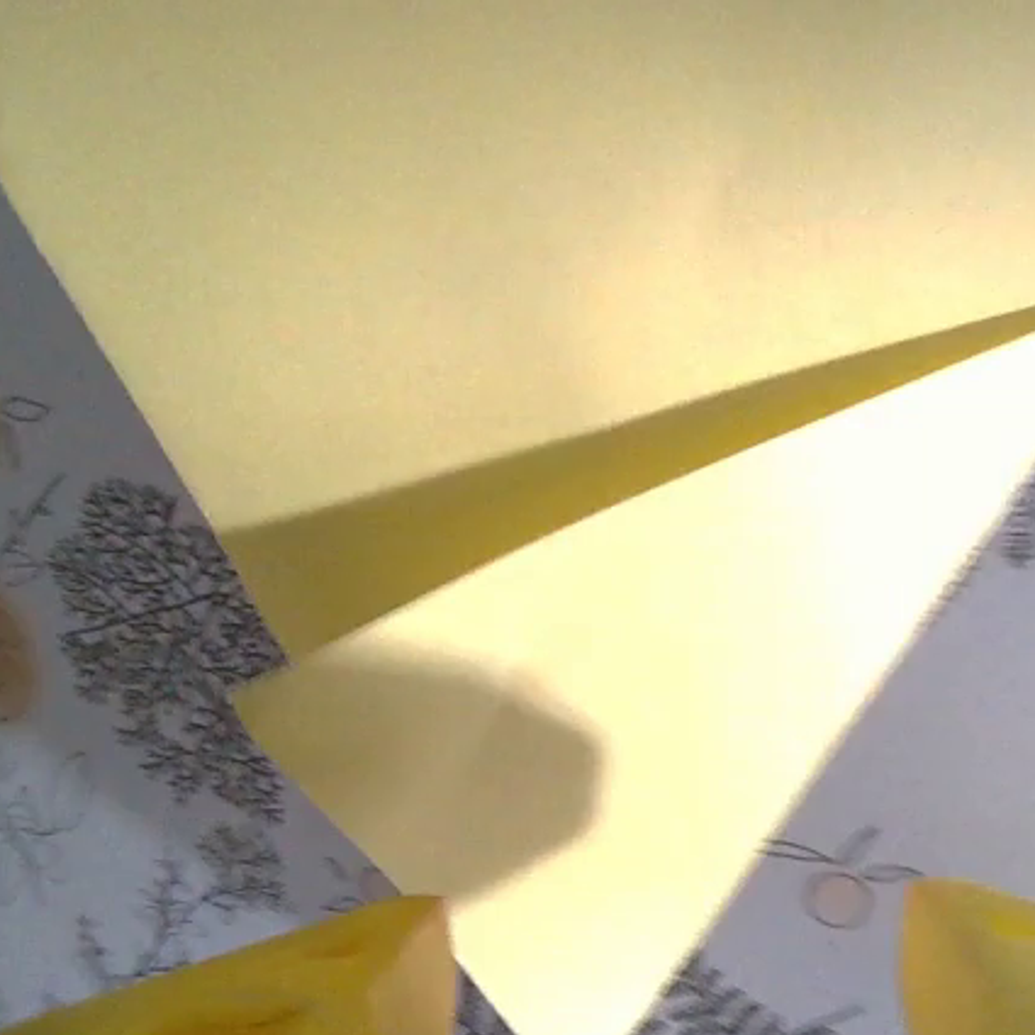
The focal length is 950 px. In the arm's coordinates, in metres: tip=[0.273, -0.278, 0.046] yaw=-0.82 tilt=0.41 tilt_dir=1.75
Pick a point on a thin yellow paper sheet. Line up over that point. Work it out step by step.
Thin yellow paper sheet: at (578, 753)
Going straight down, the gripper lands at: (758, 799)
Error right in the picture ≈ -0.024 m
Error up in the picture ≈ 0.006 m
Picture right, in the arm's axes = (cos(yaw), sin(yaw)) = (cos(-0.82), sin(-0.82)) = (0.682, -0.731)
Picture up, in the arm's axes = (-sin(yaw), cos(yaw)) = (0.731, 0.682)
Move = error right × picture right + error up × picture up = -0.024 × (0.682, -0.731) + 0.006 × (0.731, 0.682) = (-0.012, 0.022) m
Target = tip + move = (0.273, -0.278) + (-0.012, 0.022) = (0.261, -0.256) m
Distance to move = √((-0.012)² + 0.022²) = 0.025 m
Lined up before the move (within 0.02 m)? 0.025 ≥ 0.02, so no
